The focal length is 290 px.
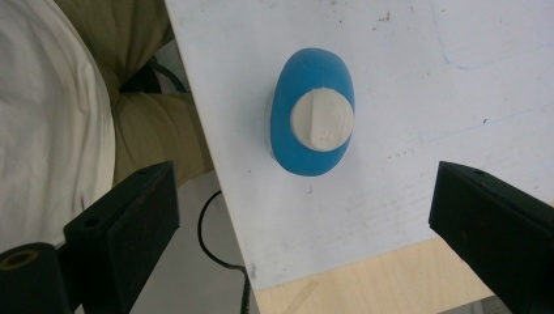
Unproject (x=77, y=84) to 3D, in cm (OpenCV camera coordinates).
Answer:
(-26.7, -9.7, 37.8)

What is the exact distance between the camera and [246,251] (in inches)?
13.65

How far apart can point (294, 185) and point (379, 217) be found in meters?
0.12

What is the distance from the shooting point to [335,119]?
0.14 m

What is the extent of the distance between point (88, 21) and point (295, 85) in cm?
40.1

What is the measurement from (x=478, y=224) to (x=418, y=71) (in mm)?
314

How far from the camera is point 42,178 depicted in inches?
13.17

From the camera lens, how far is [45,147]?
33.2 cm

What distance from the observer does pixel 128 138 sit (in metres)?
0.41

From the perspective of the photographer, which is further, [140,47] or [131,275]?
[140,47]

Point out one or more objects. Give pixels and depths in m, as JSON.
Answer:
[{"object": "table", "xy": [366, 281], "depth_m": 0.363}]

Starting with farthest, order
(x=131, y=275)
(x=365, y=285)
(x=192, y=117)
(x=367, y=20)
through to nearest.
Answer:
1. (x=192, y=117)
2. (x=365, y=285)
3. (x=367, y=20)
4. (x=131, y=275)

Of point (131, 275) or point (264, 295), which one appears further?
point (264, 295)

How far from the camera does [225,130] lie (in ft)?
1.10

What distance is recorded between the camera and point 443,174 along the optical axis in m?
0.09

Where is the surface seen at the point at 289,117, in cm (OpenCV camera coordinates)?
(0.7, -2.3, 16.5)

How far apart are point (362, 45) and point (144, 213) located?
1.082 feet

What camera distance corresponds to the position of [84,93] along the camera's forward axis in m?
0.38
